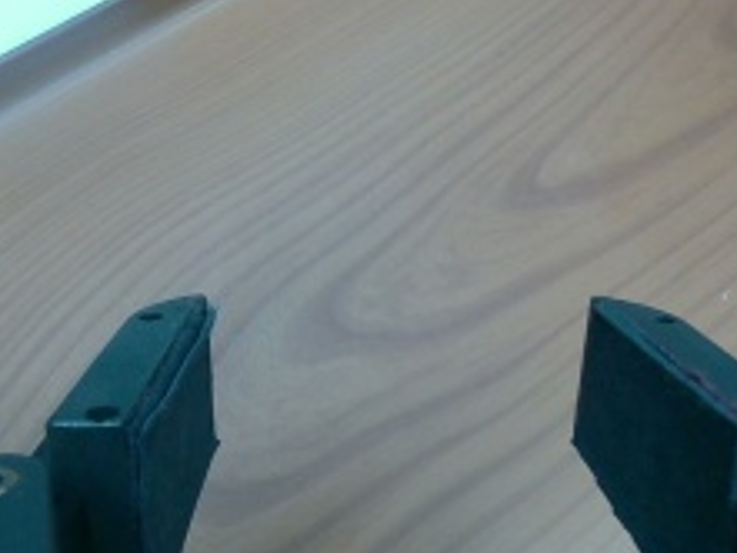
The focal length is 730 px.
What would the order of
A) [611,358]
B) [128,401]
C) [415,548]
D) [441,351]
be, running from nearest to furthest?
1. [128,401]
2. [611,358]
3. [415,548]
4. [441,351]

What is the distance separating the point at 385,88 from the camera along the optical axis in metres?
0.223

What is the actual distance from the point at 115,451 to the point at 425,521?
0.111 metres

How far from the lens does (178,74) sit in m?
0.217

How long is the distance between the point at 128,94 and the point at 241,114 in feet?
0.111

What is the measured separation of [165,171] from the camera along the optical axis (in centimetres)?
20.1

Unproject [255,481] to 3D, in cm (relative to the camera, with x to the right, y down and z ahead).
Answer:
(-2.7, 4.8, 16.5)

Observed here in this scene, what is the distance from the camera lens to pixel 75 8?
226mm

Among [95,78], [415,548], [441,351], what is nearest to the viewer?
[415,548]

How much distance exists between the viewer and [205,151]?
20.6 cm

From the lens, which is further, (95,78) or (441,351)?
(95,78)

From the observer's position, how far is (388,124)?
0.712ft

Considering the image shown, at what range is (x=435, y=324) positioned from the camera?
0.189 m

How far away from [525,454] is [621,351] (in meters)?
0.090

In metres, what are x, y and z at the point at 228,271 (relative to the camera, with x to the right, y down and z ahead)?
(-0.037, -0.001, 0.189)

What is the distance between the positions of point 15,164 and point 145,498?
15.6cm

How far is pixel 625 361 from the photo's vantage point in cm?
9.2

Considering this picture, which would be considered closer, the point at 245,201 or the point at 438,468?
the point at 438,468

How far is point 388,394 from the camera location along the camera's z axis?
178 millimetres

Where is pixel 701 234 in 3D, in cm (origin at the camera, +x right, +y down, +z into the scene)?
(9.4, -1.2, 21.1)

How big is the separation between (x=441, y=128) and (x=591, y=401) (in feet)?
0.440

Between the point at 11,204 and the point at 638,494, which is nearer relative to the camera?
the point at 638,494

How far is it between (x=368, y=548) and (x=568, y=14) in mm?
182
